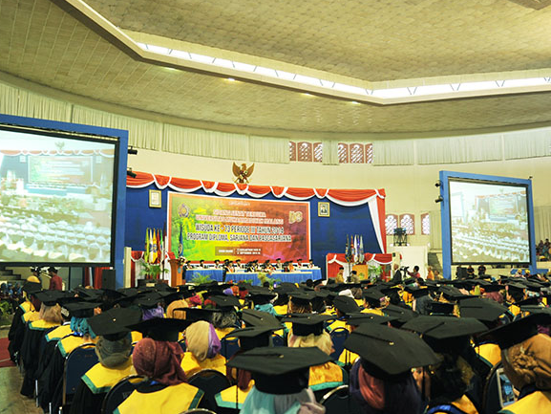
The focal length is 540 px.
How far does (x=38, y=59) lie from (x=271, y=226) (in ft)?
30.4

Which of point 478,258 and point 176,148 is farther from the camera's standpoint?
point 176,148

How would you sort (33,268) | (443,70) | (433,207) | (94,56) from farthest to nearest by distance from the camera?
(433,207) > (443,70) > (94,56) > (33,268)

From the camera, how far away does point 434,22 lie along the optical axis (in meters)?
14.9

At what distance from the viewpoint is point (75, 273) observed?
591 inches

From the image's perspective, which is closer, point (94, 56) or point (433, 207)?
point (94, 56)

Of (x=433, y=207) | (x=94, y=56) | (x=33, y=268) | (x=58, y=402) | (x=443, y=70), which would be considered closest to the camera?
(x=58, y=402)

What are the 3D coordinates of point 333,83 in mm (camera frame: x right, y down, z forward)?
(2133, -4504, 19486)

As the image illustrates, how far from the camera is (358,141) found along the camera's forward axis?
987 inches

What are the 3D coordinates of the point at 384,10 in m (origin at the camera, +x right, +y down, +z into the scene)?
(2.92, -5.27, 14.20)

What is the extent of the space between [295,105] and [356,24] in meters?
5.72

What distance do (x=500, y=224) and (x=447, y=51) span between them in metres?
5.83

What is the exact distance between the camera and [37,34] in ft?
46.5

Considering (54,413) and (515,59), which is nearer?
(54,413)

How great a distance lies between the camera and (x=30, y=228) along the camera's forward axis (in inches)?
419

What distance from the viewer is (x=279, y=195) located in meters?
19.8

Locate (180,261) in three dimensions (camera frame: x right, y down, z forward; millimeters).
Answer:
(-2737, 1573, 15765)

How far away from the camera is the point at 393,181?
25.0m

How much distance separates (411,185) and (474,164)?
296 cm

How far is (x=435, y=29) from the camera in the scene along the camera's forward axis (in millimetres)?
15348

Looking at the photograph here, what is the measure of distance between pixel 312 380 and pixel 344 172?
22114 mm

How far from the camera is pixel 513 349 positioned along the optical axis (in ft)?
7.26

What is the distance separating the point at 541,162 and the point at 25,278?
2073 cm
